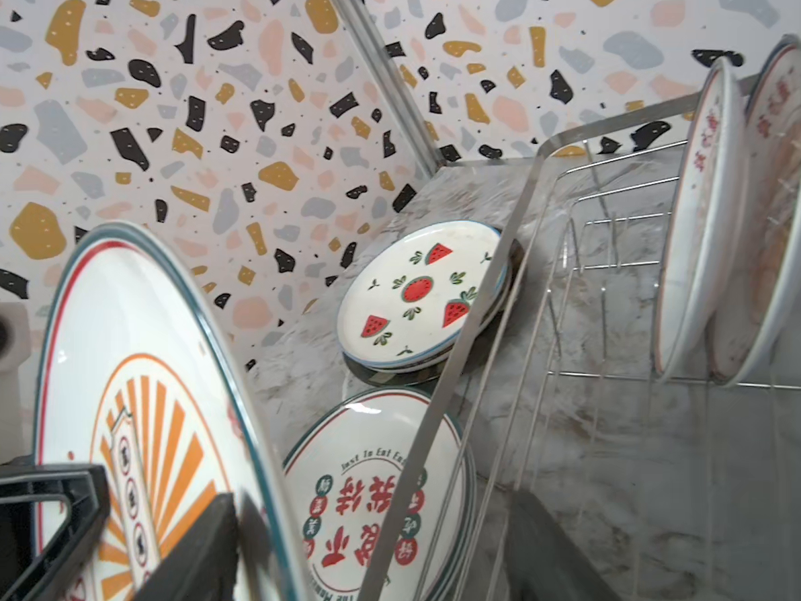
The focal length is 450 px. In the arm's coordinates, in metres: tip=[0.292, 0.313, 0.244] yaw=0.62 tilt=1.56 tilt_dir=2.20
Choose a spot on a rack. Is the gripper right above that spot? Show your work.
Rack: pixel (797, 514)
Going straight down, the gripper lands at: (368, 515)
Error right in the image ~ 0.126 m
Error up in the image ~ 0.084 m
Image right, in the arm's axes = (cos(yaw), sin(yaw)) = (cos(0.62), sin(0.62)) = (0.814, 0.581)
Image up, in the arm's axes = (-sin(yaw), cos(yaw)) = (-0.581, 0.814)
Move = error right * image right + error up * image up = 0.126 * (0.814, 0.581) + 0.084 * (-0.581, 0.814) = (0.054, 0.142) m
Goal = tip + move = (0.292, 0.313) + (0.054, 0.142) = (0.346, 0.455) m
Distance to move = sqrt(0.054**2 + 0.142**2) = 0.152 m
Lined up (within 0.02 m)? 0.152 >= 0.02, so no
